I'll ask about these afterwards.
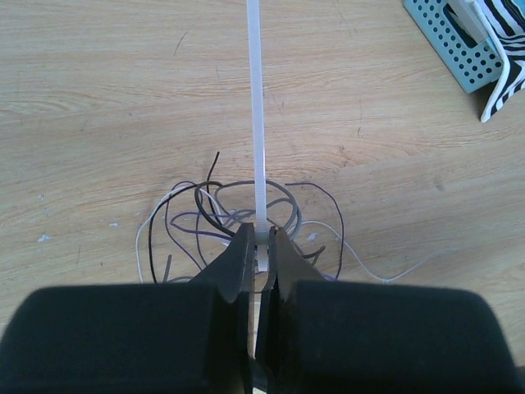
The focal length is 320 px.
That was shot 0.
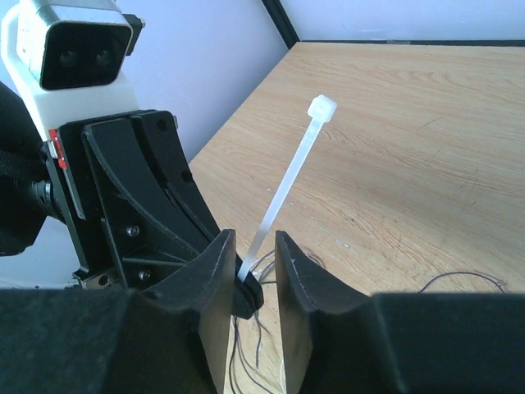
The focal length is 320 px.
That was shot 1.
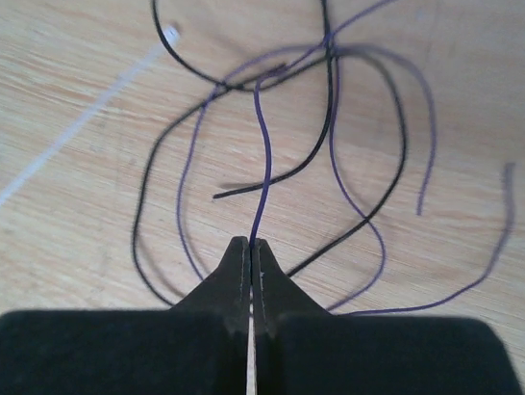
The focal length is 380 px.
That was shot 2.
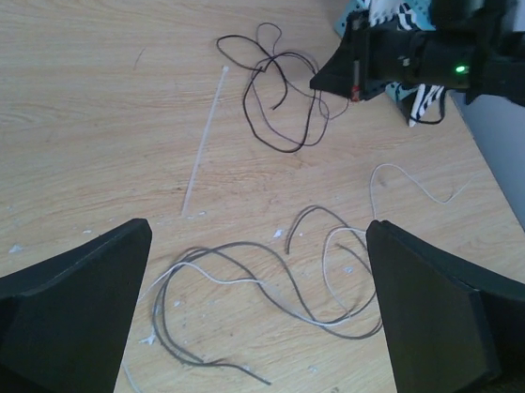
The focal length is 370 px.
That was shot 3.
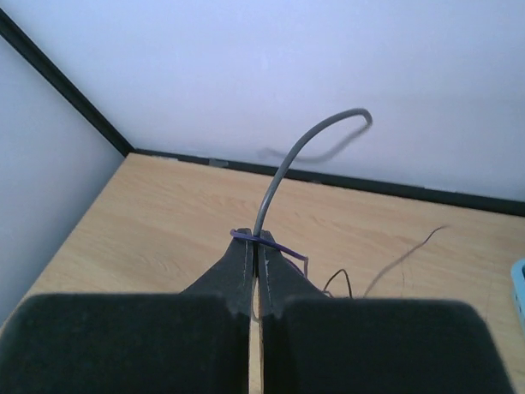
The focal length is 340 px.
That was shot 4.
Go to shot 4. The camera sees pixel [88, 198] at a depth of 878 mm.
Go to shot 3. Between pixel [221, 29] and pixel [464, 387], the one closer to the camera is pixel [464, 387].
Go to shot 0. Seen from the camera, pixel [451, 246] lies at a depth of 457 mm.
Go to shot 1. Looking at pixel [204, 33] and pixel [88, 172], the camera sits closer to pixel [88, 172].
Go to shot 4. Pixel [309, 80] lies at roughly 475 mm from the camera.
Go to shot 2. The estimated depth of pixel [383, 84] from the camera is 210 mm.
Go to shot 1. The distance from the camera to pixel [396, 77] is 581 mm.
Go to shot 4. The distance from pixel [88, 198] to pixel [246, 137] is 494 mm.
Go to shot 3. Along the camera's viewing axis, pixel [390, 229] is 128 mm out.
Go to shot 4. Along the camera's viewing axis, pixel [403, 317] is 32 mm out.
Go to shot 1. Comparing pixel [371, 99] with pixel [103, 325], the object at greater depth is pixel [371, 99].
